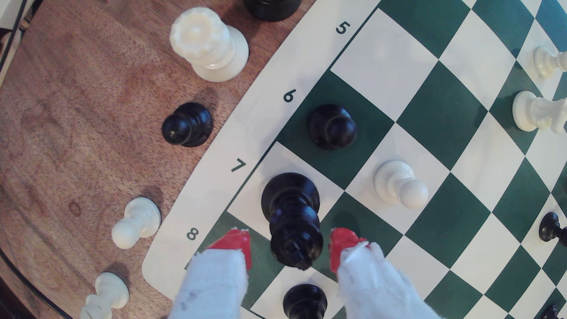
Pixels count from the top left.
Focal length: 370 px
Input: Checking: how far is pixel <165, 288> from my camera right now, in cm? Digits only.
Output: 15.7
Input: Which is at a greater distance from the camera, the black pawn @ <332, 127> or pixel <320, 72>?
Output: pixel <320, 72>
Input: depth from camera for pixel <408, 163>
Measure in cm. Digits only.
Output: 15.3
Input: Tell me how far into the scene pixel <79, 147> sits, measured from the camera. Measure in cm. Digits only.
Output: 14.3
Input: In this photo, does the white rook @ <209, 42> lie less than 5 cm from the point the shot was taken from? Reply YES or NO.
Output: NO
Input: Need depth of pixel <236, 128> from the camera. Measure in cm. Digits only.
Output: 14.6
